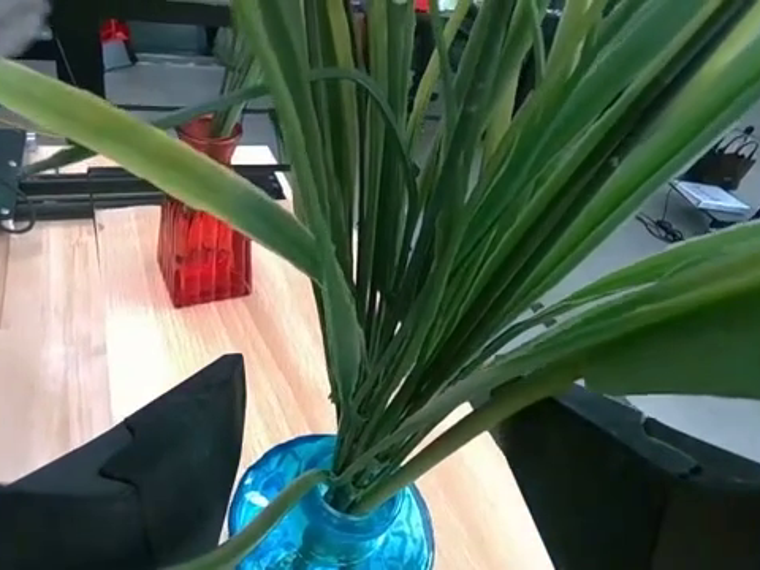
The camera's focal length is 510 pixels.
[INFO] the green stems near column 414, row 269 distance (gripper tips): 2.8 centimetres
